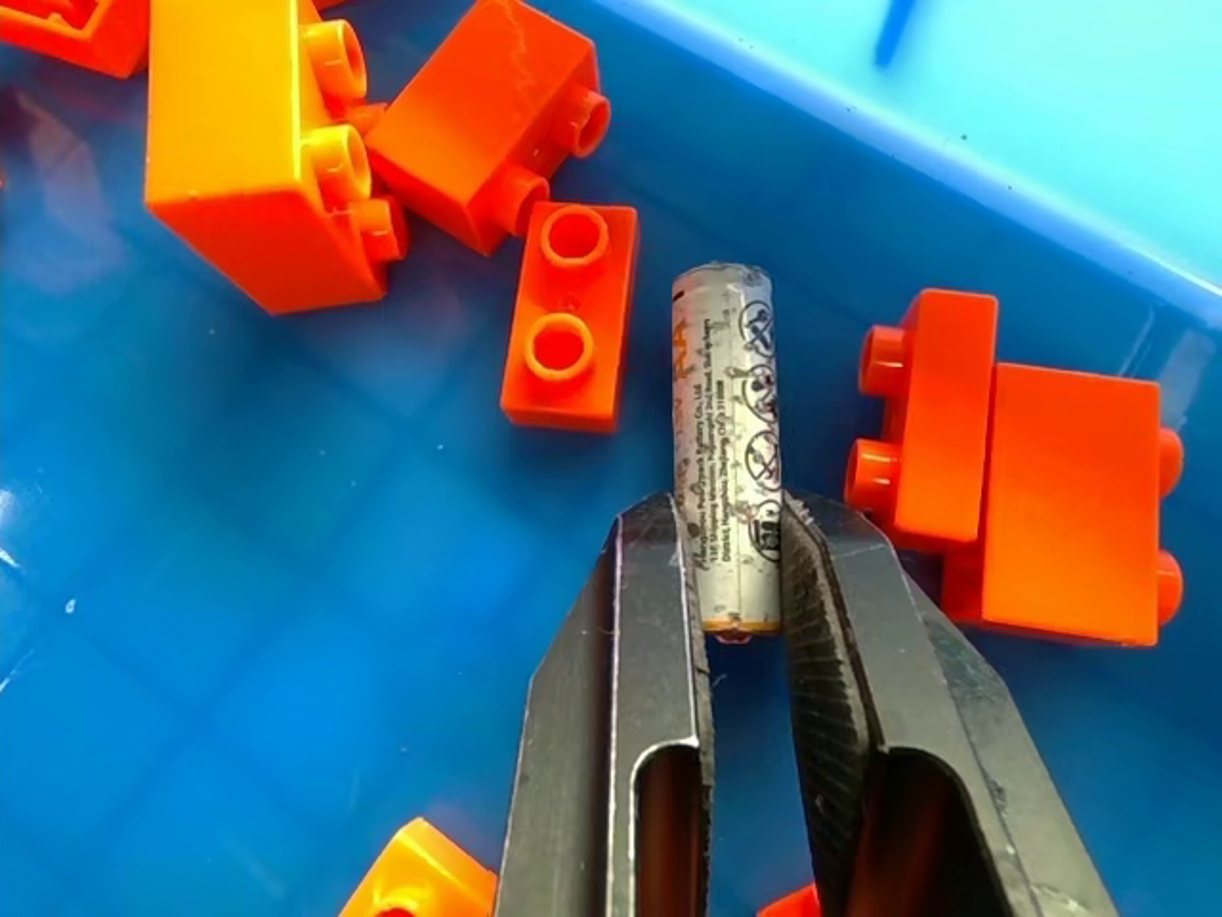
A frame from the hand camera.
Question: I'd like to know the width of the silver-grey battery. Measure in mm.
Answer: 13

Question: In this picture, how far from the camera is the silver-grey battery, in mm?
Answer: 96

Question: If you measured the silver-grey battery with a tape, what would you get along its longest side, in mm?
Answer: 49

